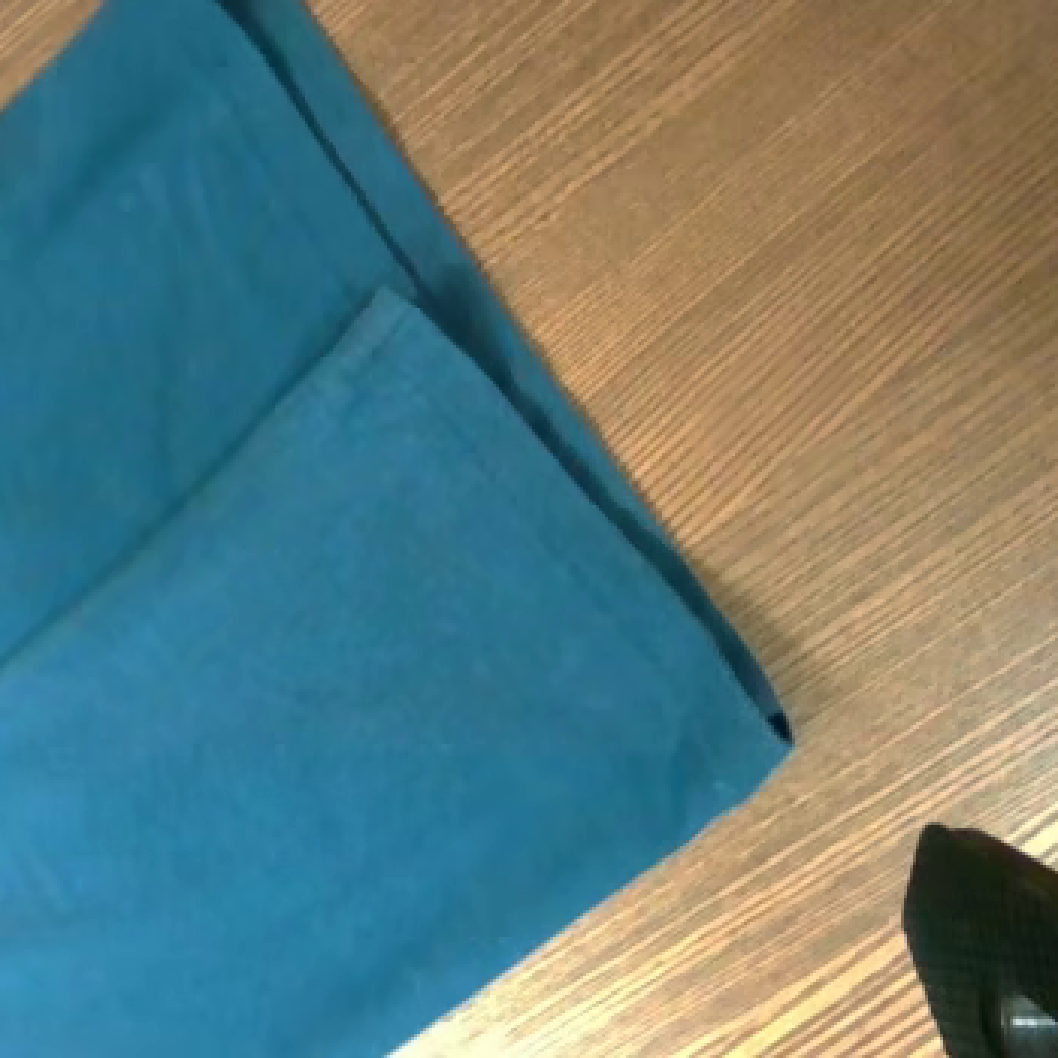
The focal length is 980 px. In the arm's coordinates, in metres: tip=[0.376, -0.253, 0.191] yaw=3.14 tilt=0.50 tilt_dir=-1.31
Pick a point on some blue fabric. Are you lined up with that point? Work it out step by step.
Blue fabric: at (137, 560)
Spot straight below the gripper: (554, 663)
Offset right in the picture: about -0.134 m
Offset up in the picture: about 0.030 m
Picture right, in the arm's axes = (cos(yaw), sin(yaw)) = (cos(3.14), sin(3.14)) = (-1.000, 0.002)
Picture up, in the arm's axes = (-sin(yaw), cos(yaw)) = (-0.002, -1.000)
Move = offset right * picture right + offset up * picture up = -0.134 * (-1.000, 0.002) + 0.030 * (-0.002, -1.000) = (0.134, -0.030) m
New position = tip + move = (0.376, -0.253) + (0.134, -0.030) = (0.510, -0.283) m
Length of the move = sqrt(0.134^2 + (-0.030)^2) = 0.137 m
Lined up (within 0.02 m)? 0.137 >= 0.02, so no
